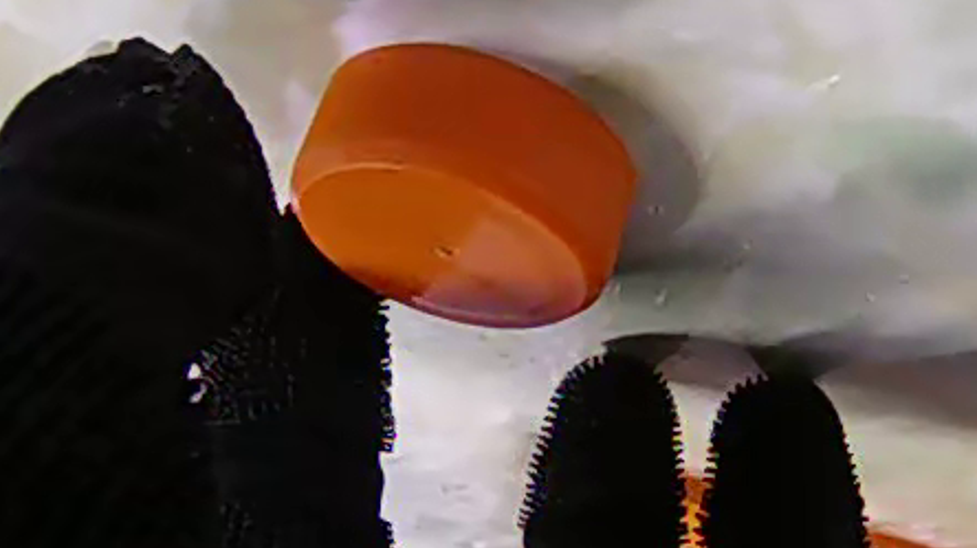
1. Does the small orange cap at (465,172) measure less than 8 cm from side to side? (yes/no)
yes
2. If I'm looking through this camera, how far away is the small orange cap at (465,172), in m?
0.112 m
